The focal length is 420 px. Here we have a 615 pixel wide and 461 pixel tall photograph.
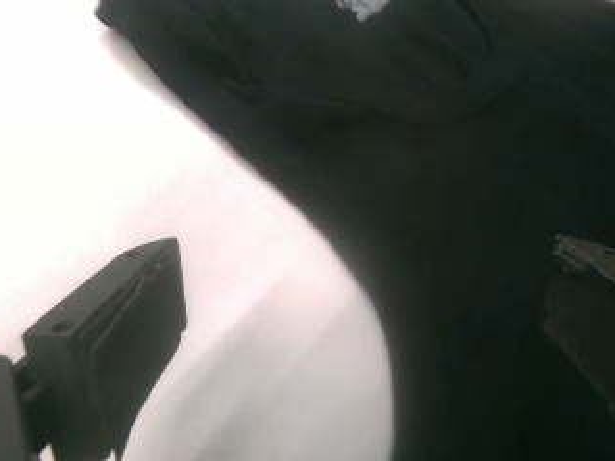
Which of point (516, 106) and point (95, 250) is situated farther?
point (516, 106)

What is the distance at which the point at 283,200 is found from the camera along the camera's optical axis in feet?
0.51

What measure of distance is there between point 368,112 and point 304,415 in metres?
0.12

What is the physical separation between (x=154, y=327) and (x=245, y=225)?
6.7 centimetres

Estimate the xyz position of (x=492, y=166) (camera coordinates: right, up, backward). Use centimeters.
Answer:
(7.6, 2.6, -16.8)

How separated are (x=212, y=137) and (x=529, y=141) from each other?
0.13 m

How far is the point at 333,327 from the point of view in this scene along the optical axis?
13.4 centimetres

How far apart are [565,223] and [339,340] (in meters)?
0.10

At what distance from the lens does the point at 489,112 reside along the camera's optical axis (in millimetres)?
183

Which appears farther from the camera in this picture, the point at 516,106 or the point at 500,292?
the point at 516,106

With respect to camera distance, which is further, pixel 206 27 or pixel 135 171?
pixel 206 27

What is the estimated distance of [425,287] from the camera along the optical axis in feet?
0.45

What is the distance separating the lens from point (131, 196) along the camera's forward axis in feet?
0.50

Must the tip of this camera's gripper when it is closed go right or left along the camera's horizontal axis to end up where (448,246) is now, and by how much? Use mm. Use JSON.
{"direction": "right", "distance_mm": 37}

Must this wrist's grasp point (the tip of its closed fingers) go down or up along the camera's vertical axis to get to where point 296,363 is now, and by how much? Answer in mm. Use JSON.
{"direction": "down", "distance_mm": 33}

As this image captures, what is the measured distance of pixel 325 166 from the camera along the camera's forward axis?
163 millimetres

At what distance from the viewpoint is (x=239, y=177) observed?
0.16 metres

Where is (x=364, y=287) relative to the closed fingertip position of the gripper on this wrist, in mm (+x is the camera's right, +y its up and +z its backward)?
(5, -11, -23)

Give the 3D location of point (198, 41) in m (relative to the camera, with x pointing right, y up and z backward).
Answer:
(-0.047, 0.083, -0.183)

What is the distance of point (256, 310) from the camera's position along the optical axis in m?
0.13

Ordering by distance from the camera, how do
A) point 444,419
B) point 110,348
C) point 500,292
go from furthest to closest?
point 500,292, point 444,419, point 110,348

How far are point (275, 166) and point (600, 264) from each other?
0.11 metres

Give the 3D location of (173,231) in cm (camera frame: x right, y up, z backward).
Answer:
(-4.6, 0.0, -14.7)

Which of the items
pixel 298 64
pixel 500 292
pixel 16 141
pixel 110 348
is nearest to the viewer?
pixel 110 348

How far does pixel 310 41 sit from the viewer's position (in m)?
0.20

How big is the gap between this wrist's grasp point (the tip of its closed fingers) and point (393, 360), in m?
0.03

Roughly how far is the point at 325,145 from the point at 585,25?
16.9 cm
